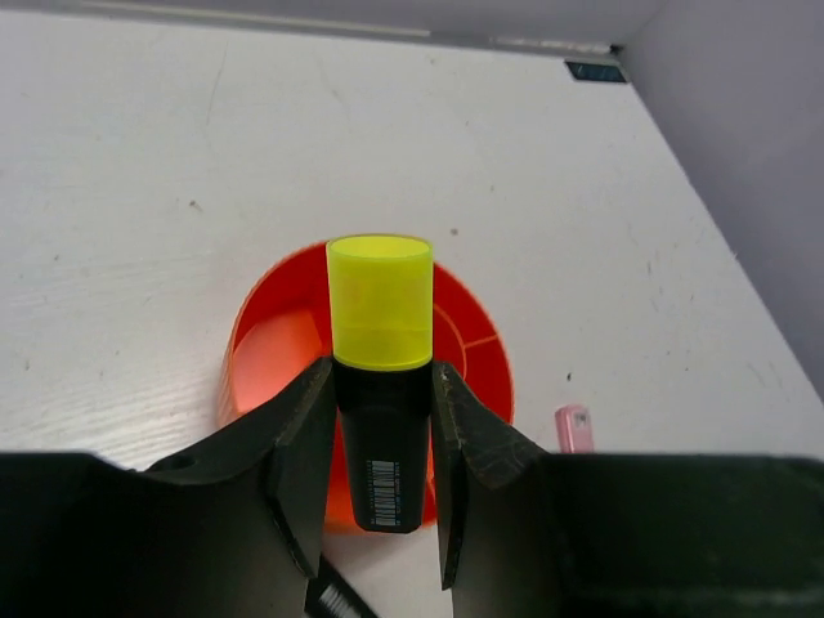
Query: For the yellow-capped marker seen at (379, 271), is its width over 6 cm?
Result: No
